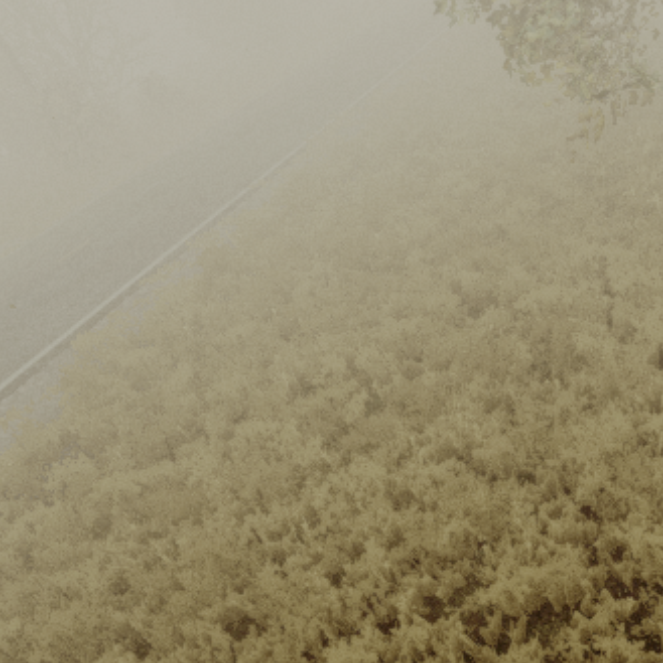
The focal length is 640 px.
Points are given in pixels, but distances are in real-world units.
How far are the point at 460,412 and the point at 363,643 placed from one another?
3112mm

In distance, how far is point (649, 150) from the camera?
11809mm

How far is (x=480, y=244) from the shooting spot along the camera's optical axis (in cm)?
1102

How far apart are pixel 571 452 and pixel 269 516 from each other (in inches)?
136

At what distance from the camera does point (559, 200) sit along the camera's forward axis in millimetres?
12014

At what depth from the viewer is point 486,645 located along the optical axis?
5.12 meters

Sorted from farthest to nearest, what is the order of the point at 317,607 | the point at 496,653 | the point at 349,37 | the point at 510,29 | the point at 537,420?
1. the point at 349,37
2. the point at 510,29
3. the point at 537,420
4. the point at 317,607
5. the point at 496,653

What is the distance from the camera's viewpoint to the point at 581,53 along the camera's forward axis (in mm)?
10560

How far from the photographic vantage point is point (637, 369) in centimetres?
704

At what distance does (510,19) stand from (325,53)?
86.4ft

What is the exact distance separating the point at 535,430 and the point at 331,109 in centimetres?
1936

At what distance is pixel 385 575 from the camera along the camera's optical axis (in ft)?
20.5

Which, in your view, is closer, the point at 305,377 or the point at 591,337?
the point at 591,337

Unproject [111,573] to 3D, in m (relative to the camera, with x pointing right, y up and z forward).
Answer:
(-2.47, -2.81, 7.67)

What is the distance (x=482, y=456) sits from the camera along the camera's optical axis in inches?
271

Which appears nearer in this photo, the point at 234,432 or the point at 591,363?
the point at 591,363

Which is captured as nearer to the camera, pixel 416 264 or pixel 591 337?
pixel 591 337

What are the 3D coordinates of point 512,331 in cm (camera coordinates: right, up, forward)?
(263, 0, 905)

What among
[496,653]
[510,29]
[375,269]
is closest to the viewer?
[496,653]

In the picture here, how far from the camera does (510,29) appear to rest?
11.0m

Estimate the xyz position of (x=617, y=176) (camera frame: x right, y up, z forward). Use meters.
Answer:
(5.40, 2.92, 11.83)

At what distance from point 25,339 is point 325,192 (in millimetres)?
7155
